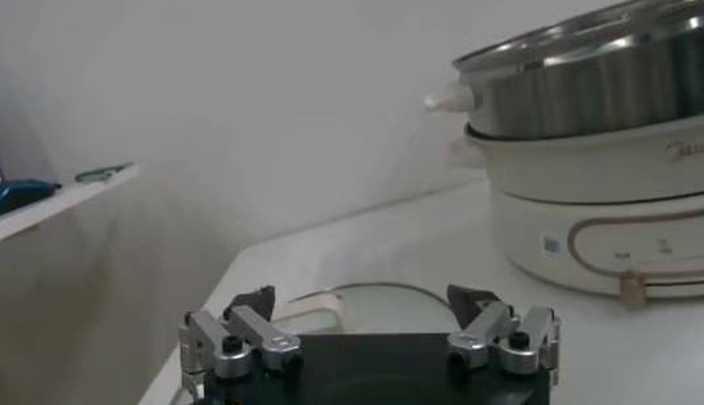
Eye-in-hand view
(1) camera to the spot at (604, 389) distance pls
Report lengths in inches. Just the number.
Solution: 11.4
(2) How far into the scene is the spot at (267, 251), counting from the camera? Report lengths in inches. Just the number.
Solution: 29.3
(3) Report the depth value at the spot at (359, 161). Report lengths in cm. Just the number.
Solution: 75.8
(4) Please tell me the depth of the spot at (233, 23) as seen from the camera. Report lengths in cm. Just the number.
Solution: 69.8
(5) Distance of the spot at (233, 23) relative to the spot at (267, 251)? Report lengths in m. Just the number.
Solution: 0.386
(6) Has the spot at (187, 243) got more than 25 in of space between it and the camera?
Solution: yes
